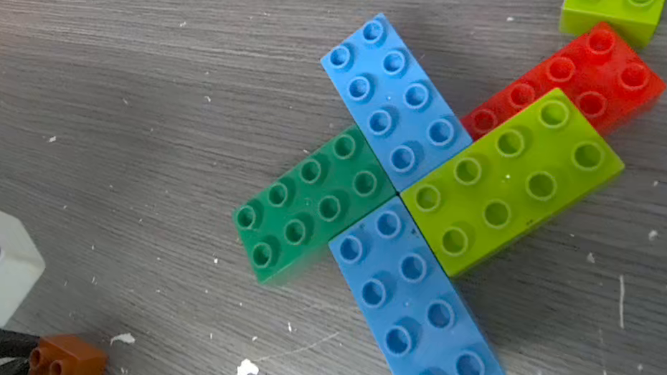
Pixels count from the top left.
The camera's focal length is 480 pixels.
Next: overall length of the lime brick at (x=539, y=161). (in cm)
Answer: Approximately 6.3 centimeters.
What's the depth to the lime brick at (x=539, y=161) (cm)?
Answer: Approximately 16.0 centimeters.
